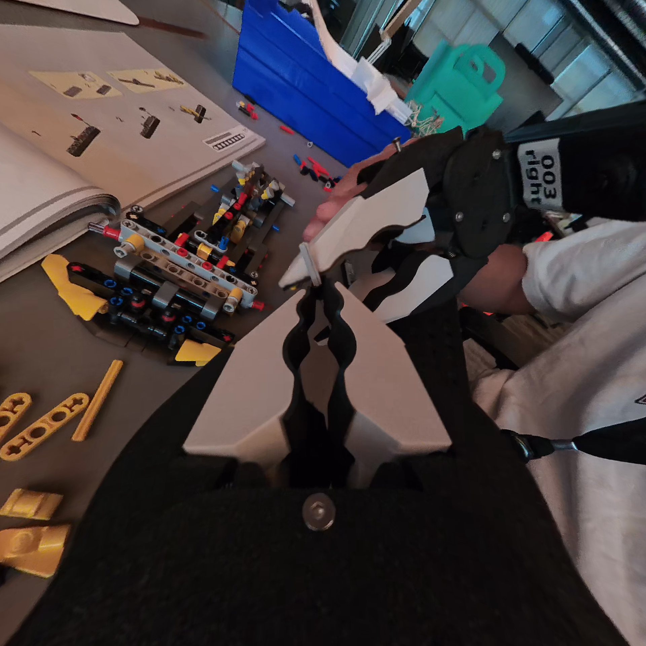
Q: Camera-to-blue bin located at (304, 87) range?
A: 40.1 cm
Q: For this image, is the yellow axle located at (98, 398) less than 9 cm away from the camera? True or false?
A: false
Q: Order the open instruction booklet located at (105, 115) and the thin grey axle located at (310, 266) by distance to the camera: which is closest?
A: the thin grey axle
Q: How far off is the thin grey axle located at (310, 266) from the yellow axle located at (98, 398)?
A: 12.0 cm
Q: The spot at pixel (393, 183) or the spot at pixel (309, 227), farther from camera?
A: the spot at pixel (309, 227)
